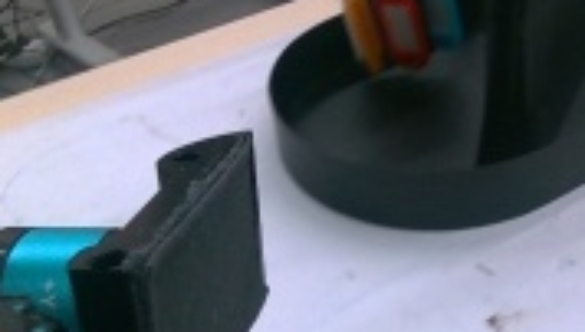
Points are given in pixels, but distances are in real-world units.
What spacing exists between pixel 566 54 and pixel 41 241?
274 millimetres

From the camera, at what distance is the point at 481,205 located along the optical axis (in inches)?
10.61

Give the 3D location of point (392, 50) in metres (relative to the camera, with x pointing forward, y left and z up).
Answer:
(0.354, -0.051, 0.057)

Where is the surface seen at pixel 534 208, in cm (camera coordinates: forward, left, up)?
(27.7, -9.8, -1.7)

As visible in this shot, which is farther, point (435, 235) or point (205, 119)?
point (205, 119)

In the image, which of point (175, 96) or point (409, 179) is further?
point (175, 96)

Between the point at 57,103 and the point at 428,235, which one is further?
the point at 57,103

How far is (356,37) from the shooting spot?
1.151ft

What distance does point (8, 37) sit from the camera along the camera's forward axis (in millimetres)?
1941

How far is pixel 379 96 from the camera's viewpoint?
14.28 inches

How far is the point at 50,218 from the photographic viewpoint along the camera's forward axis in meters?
0.327

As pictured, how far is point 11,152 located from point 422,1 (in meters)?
0.212

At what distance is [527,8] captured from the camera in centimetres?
24.5

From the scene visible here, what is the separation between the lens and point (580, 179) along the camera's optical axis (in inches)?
11.05

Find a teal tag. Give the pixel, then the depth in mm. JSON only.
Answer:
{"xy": [438, 4], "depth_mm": 345}

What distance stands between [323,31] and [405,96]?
0.054 m

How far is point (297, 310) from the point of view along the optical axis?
26.0 centimetres

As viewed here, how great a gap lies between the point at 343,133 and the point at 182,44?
0.162 m
